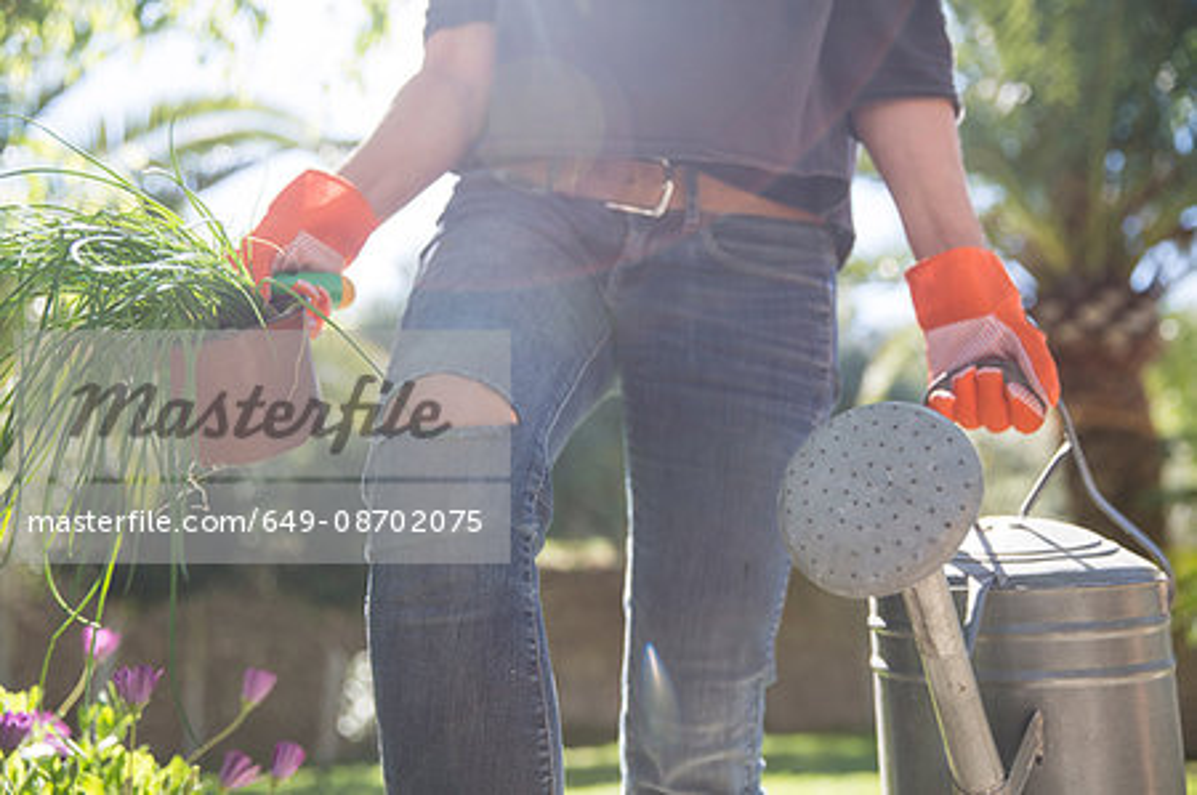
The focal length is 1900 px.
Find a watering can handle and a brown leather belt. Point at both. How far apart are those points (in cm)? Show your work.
Watering can handle: pixel (1081, 469), depth ~ 196.3 cm
Brown leather belt: pixel (645, 187), depth ~ 184.4 cm
Difference across the image ~ 53.2 cm
Depth difference = 196.3 - 184.4 = 11.9 cm
Straight-line distance = sqrt(difference across the image**2 + depth difference**2) = sqrt(53.2**2 + 11.9**2) = 54.5 cm
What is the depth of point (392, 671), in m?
1.575
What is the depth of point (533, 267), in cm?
175.9
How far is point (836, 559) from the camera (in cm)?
156.1
